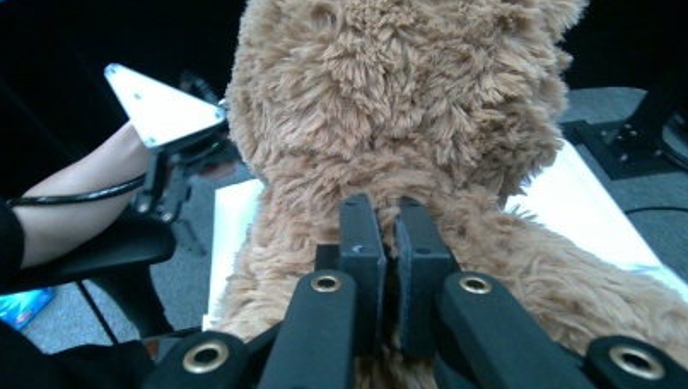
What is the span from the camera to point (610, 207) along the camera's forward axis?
1.793 feet

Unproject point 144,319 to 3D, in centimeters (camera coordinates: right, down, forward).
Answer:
(-33.5, 21.0, 61.4)

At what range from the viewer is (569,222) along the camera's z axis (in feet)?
1.740

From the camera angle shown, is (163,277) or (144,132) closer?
(144,132)

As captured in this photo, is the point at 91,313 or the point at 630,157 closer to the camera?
the point at 91,313

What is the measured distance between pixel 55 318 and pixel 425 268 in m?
1.497

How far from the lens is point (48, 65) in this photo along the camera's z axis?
3.414 ft

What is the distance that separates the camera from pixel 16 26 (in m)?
0.935

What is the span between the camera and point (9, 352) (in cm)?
38.5

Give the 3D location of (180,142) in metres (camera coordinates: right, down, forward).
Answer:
(-0.141, -0.045, 0.317)

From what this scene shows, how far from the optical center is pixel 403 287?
0.264 ft

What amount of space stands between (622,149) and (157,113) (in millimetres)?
1736

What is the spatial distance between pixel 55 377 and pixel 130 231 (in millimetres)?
186

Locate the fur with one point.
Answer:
(388, 222)

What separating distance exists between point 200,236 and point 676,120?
192.2 cm

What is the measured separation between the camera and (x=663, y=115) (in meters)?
1.340

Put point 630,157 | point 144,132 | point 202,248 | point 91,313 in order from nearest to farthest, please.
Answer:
point 144,132 → point 202,248 → point 91,313 → point 630,157

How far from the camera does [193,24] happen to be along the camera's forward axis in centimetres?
100.8
